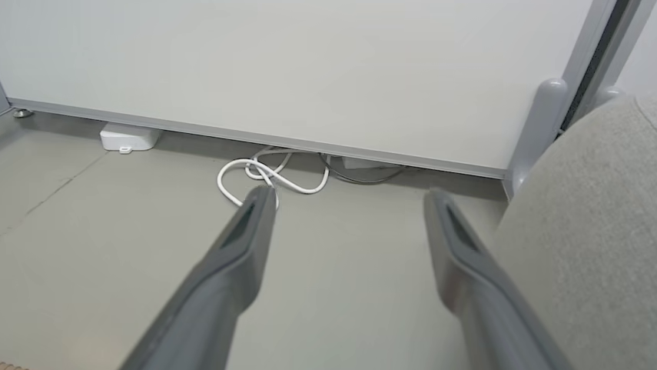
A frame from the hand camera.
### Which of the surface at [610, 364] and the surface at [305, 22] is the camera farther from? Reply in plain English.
Comparing how far the surface at [610, 364] and the surface at [305, 22] are from the camera, the farther is the surface at [305, 22].

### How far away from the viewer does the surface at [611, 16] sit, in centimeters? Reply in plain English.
As far as I can tell, the surface at [611, 16] is 44.3 cm from the camera.

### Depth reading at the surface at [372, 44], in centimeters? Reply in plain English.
The surface at [372, 44] sits 52.5 cm from the camera.

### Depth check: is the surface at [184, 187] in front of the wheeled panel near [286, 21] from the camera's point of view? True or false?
False

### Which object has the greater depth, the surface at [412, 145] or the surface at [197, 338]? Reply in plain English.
In this photo, of the surface at [412, 145] and the surface at [197, 338], the more distant one is the surface at [412, 145].

